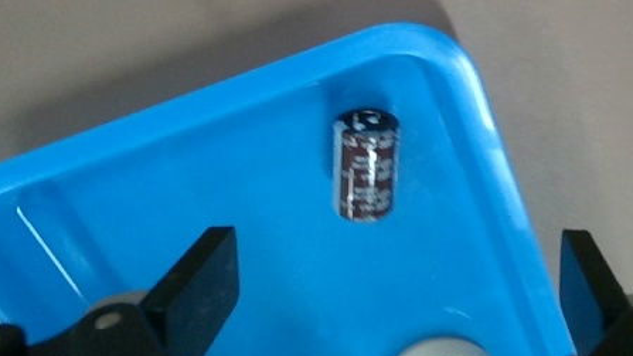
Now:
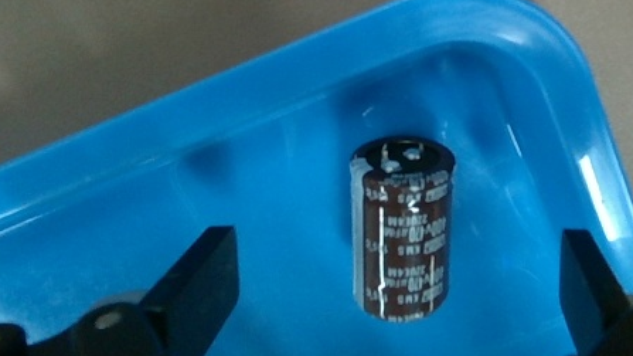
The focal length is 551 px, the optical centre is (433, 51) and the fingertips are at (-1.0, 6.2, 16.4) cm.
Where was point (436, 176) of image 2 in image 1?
[386, 133]
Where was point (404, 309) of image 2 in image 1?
[364, 214]
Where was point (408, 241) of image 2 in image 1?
[368, 172]
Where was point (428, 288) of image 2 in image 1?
[380, 202]
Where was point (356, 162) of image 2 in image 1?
[337, 123]
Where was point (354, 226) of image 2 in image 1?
[335, 161]
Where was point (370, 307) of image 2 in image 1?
[342, 212]
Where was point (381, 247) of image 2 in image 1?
[351, 174]
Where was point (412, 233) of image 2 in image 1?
[371, 167]
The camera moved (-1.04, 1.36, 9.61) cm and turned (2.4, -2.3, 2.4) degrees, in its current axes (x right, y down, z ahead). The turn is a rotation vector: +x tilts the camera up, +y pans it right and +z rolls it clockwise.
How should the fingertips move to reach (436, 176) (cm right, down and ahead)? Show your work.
Match in image 1: (386, 133)
Lens distortion: small
With the camera's turn undone = (386, 133) rotated by (-2.4, 2.3, -2.4) degrees = (412, 158)
Disparity in x = 412 - 436 = -24 px
Pixels from centre = 412 - 433 = -21 px
Depth = (focal length * move right - pixels from centre * move ahead) / disparity = (551 * (-1.04) - (-21) * 9.61) / (-24) = (-573.04 - (-201.81)) / (-24) = -371.23 / (-24) = 15.5 cm
Right of the camera = (x - centre x) * depth / focal length = (436 - 433) * 15.5 / 551 = 0.1 cm
Down from the camera = (y - centre y) * depth / focal length = (176 - 51) * 15.5 / 551 = 3.5 cm
Offset = (right, down, depth) - fingertips = (0.1, 3.5, 15.5) - (-1.0, 6.2, 16.4) = (1.1, -2.7, -0.9) cm
Would closing now pinch that exact spot? no
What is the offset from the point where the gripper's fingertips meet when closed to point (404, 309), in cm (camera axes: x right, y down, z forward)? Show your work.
Match in image 1: (364, 214)
Lens distortion: small
With the camera's turn undone = (364, 214) rotated by (-2.4, 2.3, -2.4) degrees = (393, 241)
Disparity in y = 241 - 309 = -68 px
Pixels from centre = 241 - 51 = 190 px
Depth = (focal length * move down - pixels from centre * move ahead) / disparity = (551 * 1.36 - 190 * 9.61) / (-68) = (749.36 - 1825.9) / (-68) = -1076.54 / (-68) = 15.8 cm
Right of the camera = (x - centre x) * depth / focal length = (404 - 433) * 15.8 / 551 = -0.8 cm
Down from the camera = (y - centre y) * depth / focal length = (309 - 51) * 15.8 / 551 = 7.4 cm
Offset = (right, down, depth) - fingertips = (-0.8, 7.4, 15.8) - (-1.0, 6.2, 16.4) = (0.2, 1.2, -0.6) cm
Would closing now pinch that exact spot? maybe
